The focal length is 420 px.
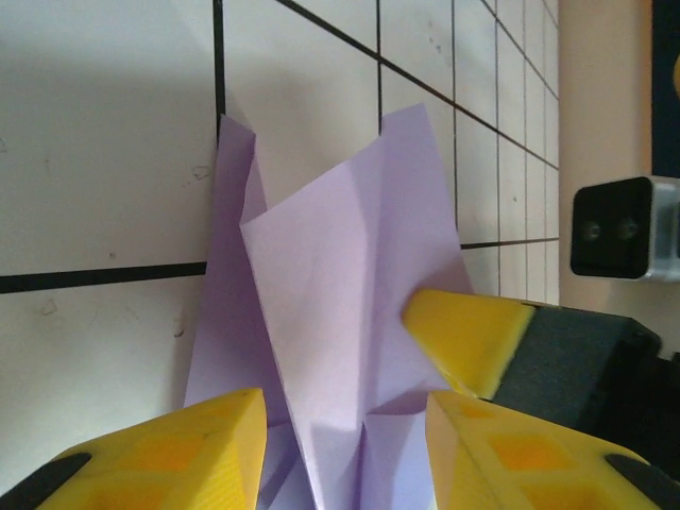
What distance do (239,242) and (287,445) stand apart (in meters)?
0.079

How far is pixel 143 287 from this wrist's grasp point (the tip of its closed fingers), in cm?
6.6

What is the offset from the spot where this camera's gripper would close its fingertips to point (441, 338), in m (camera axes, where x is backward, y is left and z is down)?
(-0.047, -0.033, -0.007)

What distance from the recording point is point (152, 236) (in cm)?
11.9

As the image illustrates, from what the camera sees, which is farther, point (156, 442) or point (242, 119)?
point (242, 119)

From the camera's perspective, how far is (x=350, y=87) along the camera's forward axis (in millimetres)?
194

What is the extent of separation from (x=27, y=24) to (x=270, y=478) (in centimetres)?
15.3

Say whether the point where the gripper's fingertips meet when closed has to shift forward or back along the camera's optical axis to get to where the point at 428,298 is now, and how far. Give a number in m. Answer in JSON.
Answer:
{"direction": "forward", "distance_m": 0.054}

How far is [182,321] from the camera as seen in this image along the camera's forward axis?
12.7cm

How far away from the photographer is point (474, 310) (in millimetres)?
137

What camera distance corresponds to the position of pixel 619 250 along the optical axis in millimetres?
170

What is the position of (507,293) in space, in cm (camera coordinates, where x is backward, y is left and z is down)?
(-40.1, -16.2, 3.5)

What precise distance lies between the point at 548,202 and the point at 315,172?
47.5cm

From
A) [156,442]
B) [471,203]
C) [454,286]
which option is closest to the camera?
[156,442]

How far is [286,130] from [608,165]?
2.054ft

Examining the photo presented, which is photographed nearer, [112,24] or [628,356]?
[112,24]

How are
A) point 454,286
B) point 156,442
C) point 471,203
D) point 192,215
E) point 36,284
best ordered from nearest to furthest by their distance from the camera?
point 156,442, point 36,284, point 192,215, point 454,286, point 471,203

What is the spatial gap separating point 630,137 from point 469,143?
0.440 metres

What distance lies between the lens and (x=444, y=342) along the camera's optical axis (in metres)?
0.139

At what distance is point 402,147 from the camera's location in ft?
0.471

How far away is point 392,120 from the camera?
14.1cm

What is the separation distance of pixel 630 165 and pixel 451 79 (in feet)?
1.529

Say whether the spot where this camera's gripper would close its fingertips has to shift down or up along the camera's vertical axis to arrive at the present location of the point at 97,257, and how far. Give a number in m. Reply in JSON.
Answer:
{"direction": "up", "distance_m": 0.034}

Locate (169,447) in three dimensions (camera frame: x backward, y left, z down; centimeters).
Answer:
(-7.1, 2.9, 3.3)

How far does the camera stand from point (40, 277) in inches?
3.83

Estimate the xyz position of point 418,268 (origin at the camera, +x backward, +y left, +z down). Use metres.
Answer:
(-0.151, -0.029, 0.004)
